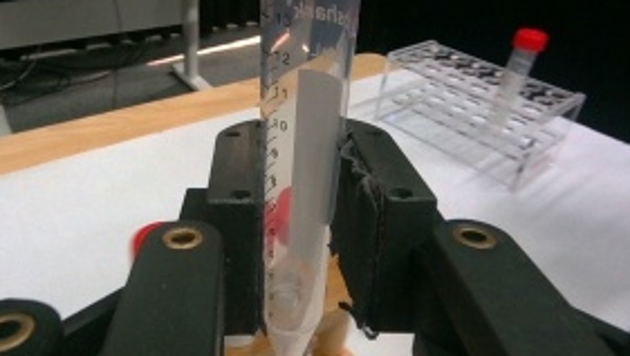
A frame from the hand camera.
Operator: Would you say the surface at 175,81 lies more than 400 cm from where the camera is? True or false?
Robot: false
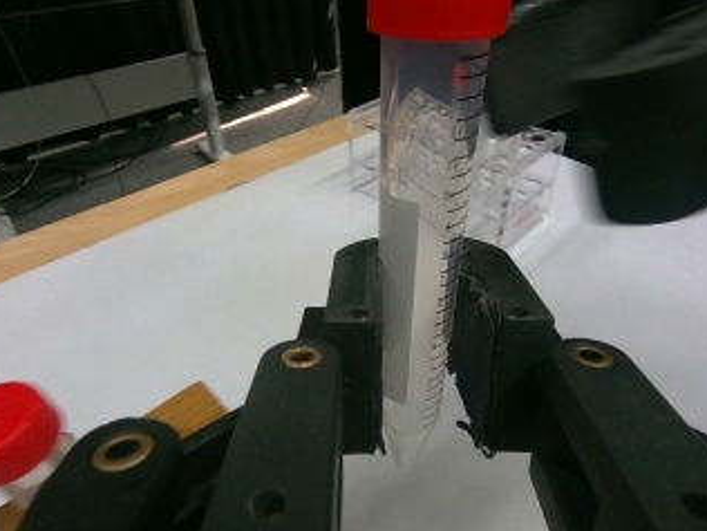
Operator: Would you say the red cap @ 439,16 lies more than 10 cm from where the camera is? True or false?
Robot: false
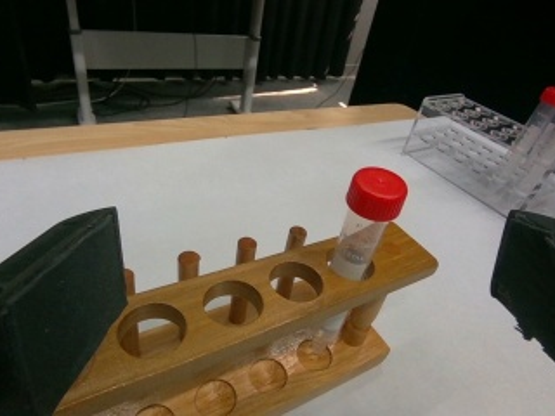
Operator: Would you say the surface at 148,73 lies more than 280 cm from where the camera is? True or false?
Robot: false
